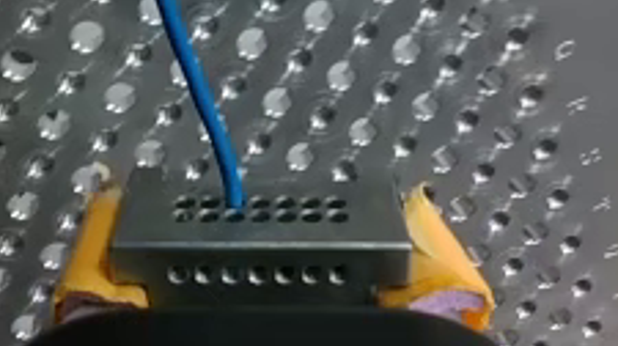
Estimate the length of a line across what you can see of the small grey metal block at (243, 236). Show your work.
True size ≈ 4.0 cm
Edge pixels: (113, 236), (407, 236)
Size in the image = 407 - 113 = 294 px
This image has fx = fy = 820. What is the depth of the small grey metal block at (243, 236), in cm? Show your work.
Depth = focal length * true size / size in the image = 820 * 4.0 / 294 = 11.2 cm
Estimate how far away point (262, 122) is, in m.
0.24
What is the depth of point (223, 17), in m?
0.22
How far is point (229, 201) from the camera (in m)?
0.12
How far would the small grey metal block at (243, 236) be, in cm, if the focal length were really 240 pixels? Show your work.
Depth = focal length * true size / size in the image = 240 * 4.0 / 294 = 3.3 cm
